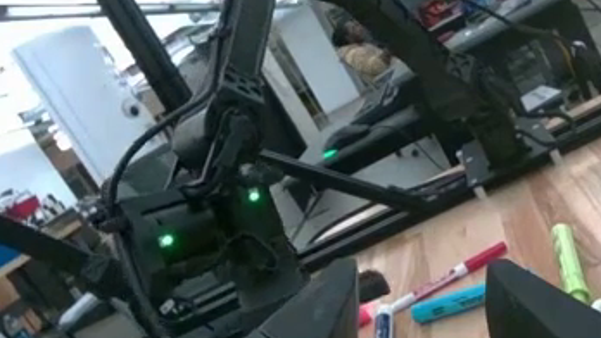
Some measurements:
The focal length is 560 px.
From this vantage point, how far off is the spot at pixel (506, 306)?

approximately 8.7 centimetres

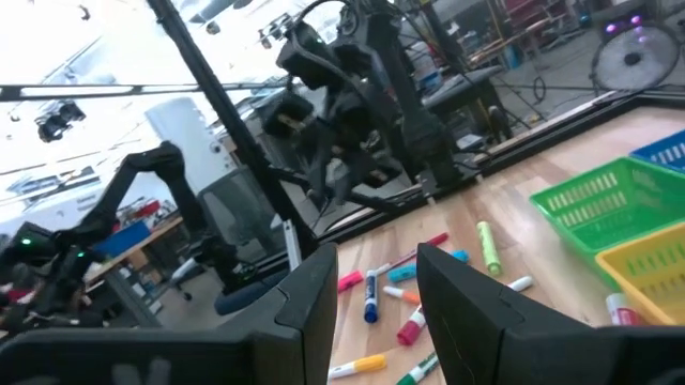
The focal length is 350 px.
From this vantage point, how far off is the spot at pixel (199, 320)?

approximately 329.2 centimetres

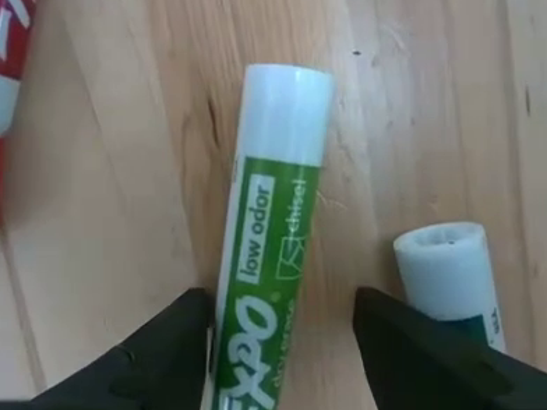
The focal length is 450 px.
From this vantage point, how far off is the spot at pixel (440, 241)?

approximately 9.4 centimetres

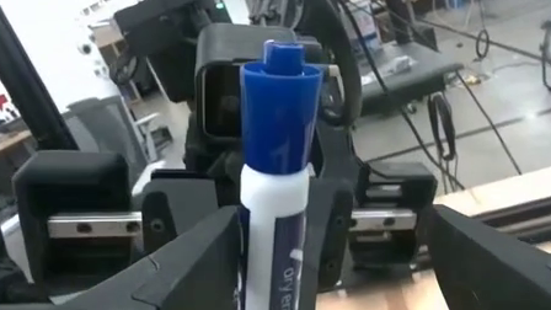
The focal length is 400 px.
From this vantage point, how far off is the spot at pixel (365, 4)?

approximately 130.1 centimetres

